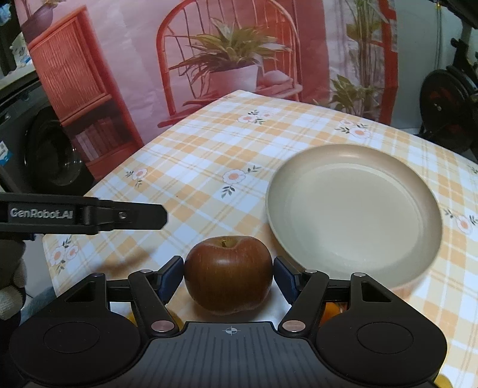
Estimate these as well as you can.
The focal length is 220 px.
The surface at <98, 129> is 2.9 cm above the table.
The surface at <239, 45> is 12.4 cm above the table.
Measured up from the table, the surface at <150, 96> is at 5.4 cm.
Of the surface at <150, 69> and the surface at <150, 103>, the surface at <150, 103> is lower.
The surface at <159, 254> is 0.0 cm above the table.
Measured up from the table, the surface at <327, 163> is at 1.5 cm.
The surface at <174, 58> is 13.4 cm above the table.
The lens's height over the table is 18.5 cm.
